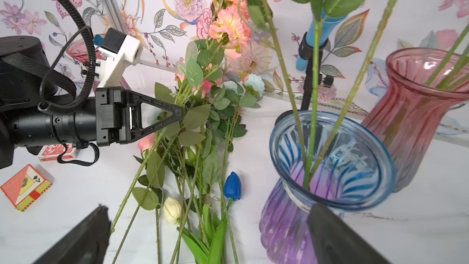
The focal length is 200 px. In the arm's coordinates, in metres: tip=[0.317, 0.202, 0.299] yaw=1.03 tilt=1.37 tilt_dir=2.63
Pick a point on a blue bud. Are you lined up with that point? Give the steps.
Blue bud: pixel (233, 189)
Going straight down, the gripper lands: below the image
Offset right in the image ≈ 0.013 m
Offset up in the image ≈ 0.157 m
Image right, in the arm's axes = (cos(yaw), sin(yaw)) = (cos(1.03), sin(1.03)) = (0.515, 0.857)
Image up, in the arm's axes = (-sin(yaw), cos(yaw)) = (-0.857, 0.515)
Move = offset right * image right + offset up * image up = 0.013 * (0.515, 0.857) + 0.157 * (-0.857, 0.515) = (-0.128, 0.092) m
Goal = tip + move = (0.317, 0.202) + (-0.128, 0.092) = (0.189, 0.294) m
Distance to move = sqrt((-0.128)^2 + 0.092^2) = 0.158 m
Lined up (within 0.02 m)? 0.158 >= 0.02, so no
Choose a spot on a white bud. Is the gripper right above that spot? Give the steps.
White bud: pixel (173, 207)
Going straight down, the gripper lands: below the image
Offset right in the image ≈ -0.096 m
Offset up in the image ≈ 0.133 m
Image right, in the arm's axes = (cos(yaw), sin(yaw)) = (cos(1.03), sin(1.03)) = (0.515, 0.857)
Image up, in the arm's axes = (-sin(yaw), cos(yaw)) = (-0.857, 0.515)
Move = offset right * image right + offset up * image up = -0.096 * (0.515, 0.857) + 0.133 * (-0.857, 0.515) = (-0.163, -0.014) m
Goal = tip + move = (0.317, 0.202) + (-0.163, -0.014) = (0.154, 0.188) m
Distance to move = sqrt((-0.163)^2 + (-0.014)^2) = 0.164 m
Lined up (within 0.02 m)? 0.164 >= 0.02, so no
